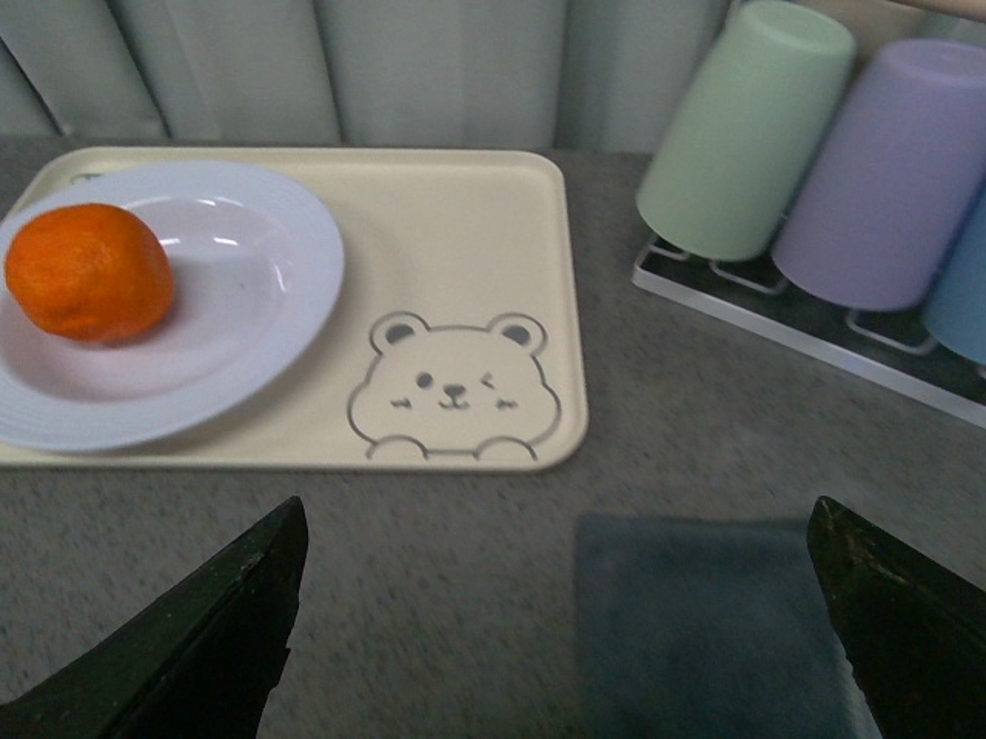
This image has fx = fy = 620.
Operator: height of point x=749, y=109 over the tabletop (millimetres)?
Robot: Roughly 134 millimetres
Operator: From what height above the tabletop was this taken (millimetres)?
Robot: Roughly 276 millimetres
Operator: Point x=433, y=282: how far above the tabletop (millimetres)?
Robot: Roughly 0 millimetres
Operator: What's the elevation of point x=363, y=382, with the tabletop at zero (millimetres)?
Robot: Roughly 0 millimetres
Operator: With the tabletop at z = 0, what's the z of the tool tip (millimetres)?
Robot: Roughly 183 millimetres
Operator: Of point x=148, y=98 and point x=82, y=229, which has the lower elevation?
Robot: Point x=148, y=98
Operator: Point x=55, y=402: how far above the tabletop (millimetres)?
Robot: Roughly 23 millimetres
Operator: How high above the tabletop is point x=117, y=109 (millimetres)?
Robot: Roughly 33 millimetres
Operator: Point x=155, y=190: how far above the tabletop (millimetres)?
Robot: Roughly 23 millimetres
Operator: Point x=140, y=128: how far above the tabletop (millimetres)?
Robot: Roughly 15 millimetres
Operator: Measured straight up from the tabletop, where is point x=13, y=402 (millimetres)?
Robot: Roughly 26 millimetres
